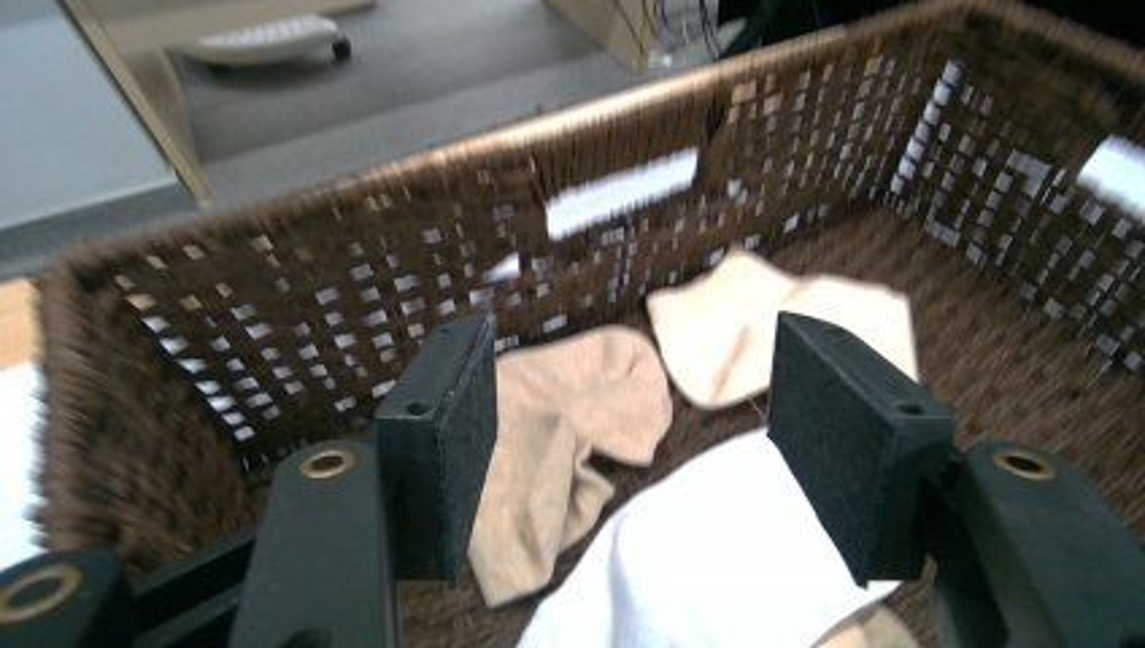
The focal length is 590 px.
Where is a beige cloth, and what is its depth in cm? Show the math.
Location: (714, 314)
Edges: (659, 339), (904, 300)
Span in the image = √((904 − 659)² + (339 − 300)²) = 248 px
Real span ≈ 12.3 cm
Distance from the camera = focal length × real span / span in the image = 590 × 12.3 / 248 = 29.3 cm
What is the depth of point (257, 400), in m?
0.228
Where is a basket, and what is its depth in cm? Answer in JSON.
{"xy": [895, 136], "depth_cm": 31.4}
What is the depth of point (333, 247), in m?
0.199
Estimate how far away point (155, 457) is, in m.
0.158
